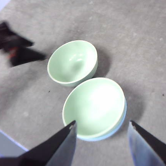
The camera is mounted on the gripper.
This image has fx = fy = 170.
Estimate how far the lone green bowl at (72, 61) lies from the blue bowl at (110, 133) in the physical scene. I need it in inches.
10.3 in.
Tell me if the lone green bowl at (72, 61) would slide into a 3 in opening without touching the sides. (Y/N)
N.
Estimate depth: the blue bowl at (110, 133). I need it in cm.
32.8 cm.
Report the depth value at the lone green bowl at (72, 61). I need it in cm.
50.2 cm.
